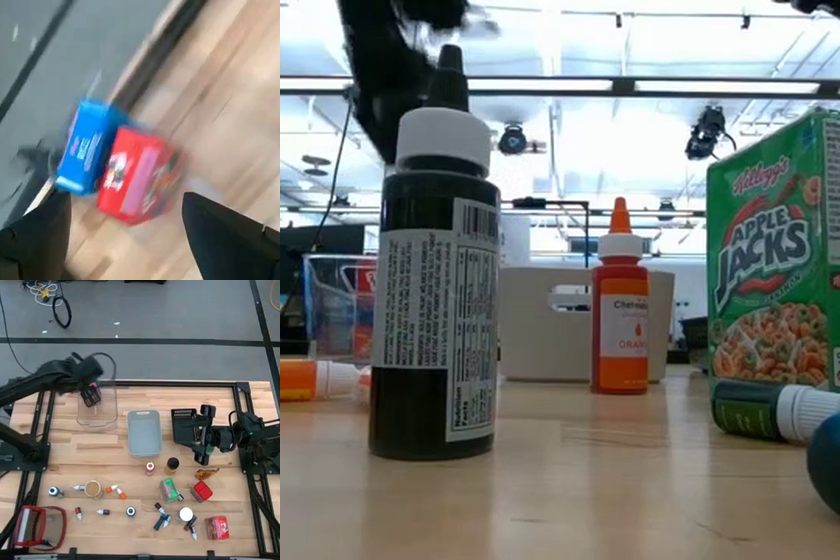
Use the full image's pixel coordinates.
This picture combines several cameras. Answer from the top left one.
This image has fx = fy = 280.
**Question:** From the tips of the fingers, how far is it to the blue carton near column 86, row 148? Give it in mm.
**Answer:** Roughly 131 mm.

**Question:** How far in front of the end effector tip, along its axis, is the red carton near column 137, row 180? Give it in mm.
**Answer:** Roughly 105 mm.

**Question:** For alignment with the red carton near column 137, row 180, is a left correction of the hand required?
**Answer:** No.

